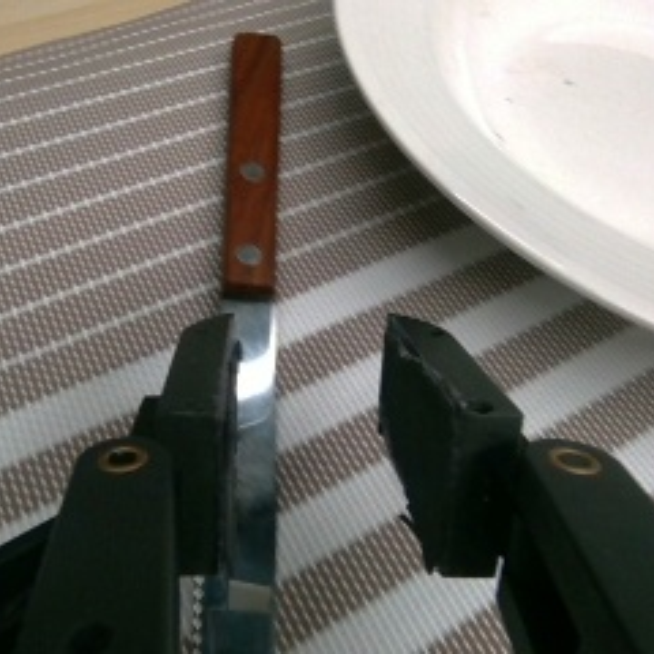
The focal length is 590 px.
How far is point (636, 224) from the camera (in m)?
0.159
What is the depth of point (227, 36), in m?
0.199
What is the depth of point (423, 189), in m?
0.169
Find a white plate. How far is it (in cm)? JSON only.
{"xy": [617, 126], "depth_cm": 17.8}
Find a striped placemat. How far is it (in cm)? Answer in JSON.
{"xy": [20, 170], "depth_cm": 16.3}
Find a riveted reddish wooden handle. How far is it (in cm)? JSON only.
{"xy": [257, 53], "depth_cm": 18.3}
